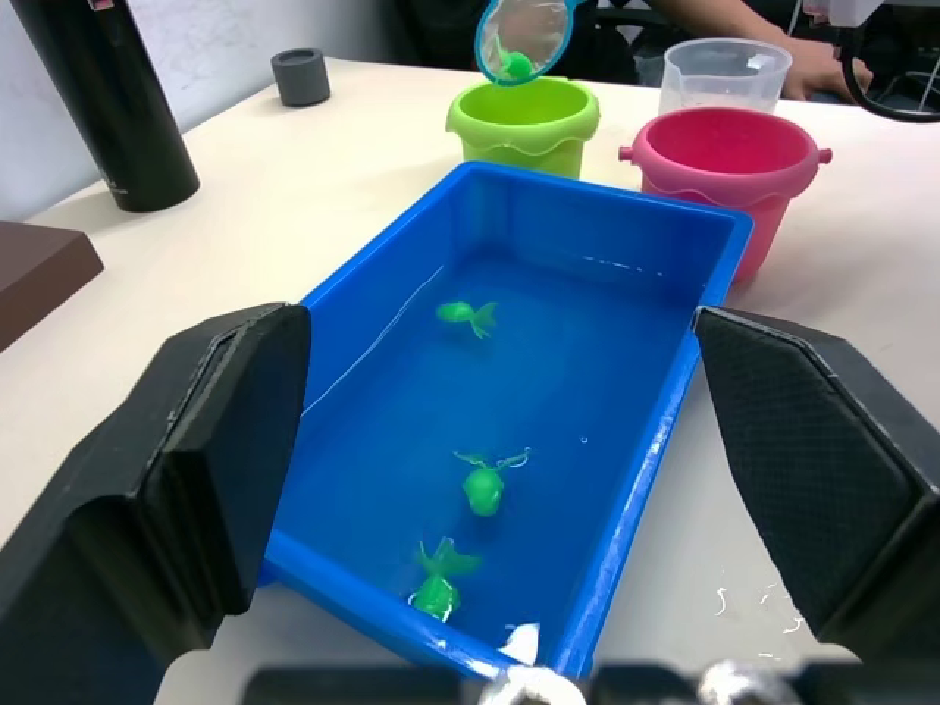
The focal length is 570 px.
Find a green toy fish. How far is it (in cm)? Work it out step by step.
Position in the image: (458, 312)
Edge pixels: (440, 318), (493, 321)
Span in pixels = sqrt((493 - 440)^2 + (321 - 318)^2) = 53 px
Actual span ≈ 3.3 cm
Depth = focal length * actual span / span in pixels = 570 * 3.3 / 53 = 35.5 cm
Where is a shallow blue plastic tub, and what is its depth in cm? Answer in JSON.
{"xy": [598, 272], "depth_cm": 37.3}
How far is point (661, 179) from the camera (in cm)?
35.2
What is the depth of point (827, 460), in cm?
6.5
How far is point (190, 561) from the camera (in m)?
0.061
